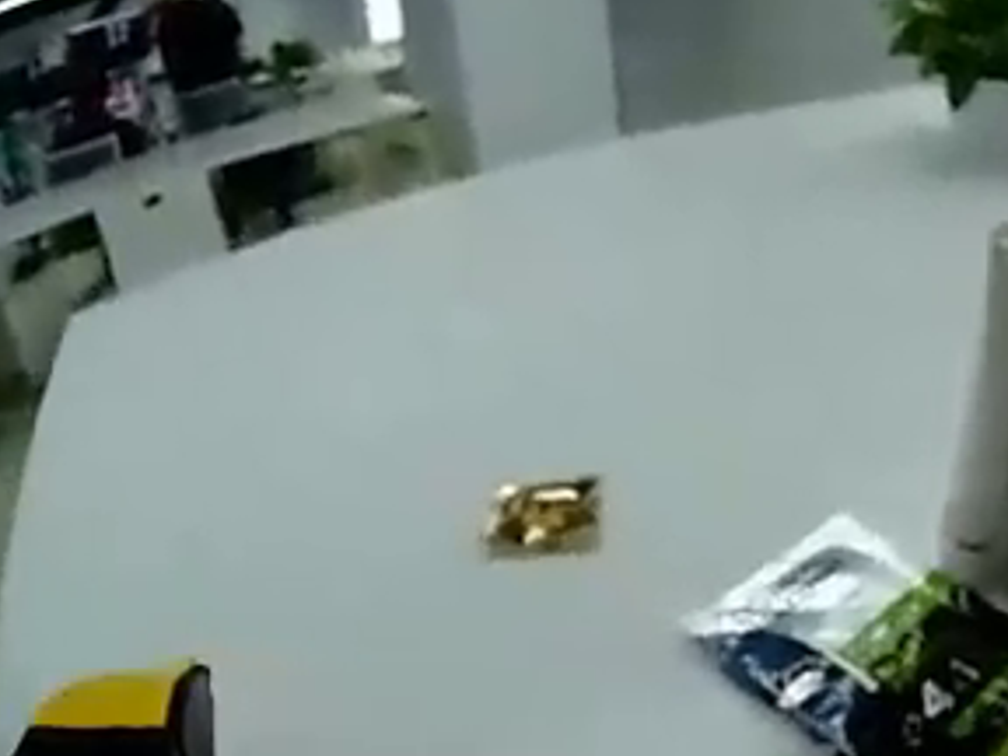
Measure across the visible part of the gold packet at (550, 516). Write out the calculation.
Physical span: about 6.6 cm
Endpoints: (487, 522), (598, 512)
Span in the image = sqrt((598 - 487)^2 + (522 - 512)^2) = 111 px
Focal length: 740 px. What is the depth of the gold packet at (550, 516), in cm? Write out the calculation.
Depth = focal length * physical span / span in the image = 740 * 6.6 / 111 = 44.0 cm
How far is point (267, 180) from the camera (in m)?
2.996
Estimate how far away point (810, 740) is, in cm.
26.9
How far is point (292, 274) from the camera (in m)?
0.888
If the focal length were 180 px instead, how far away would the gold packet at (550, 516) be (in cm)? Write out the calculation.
Depth = focal length * physical span / span in the image = 180 * 6.6 / 111 = 10.7 cm
